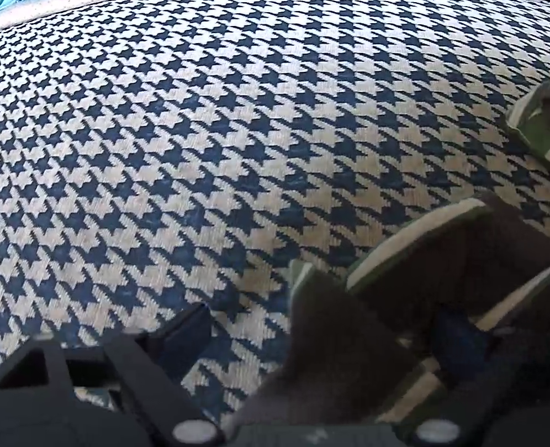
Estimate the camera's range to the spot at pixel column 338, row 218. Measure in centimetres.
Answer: It's 19.4 cm away.
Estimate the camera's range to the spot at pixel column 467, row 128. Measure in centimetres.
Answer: It's 21.7 cm away.
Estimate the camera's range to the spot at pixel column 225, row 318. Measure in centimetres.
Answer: It's 17.1 cm away.
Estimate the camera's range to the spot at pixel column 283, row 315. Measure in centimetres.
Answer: It's 16.8 cm away.
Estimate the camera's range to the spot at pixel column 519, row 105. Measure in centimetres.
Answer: It's 20.9 cm away.
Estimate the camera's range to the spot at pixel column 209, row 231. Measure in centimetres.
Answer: It's 19.7 cm away.
